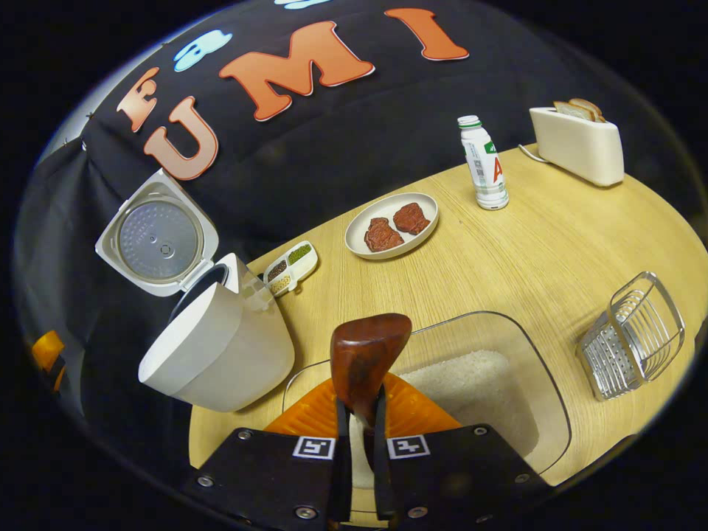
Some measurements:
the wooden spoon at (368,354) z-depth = 8.5 centimetres
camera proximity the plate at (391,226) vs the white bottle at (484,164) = The white bottle
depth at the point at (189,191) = 62.7 centimetres
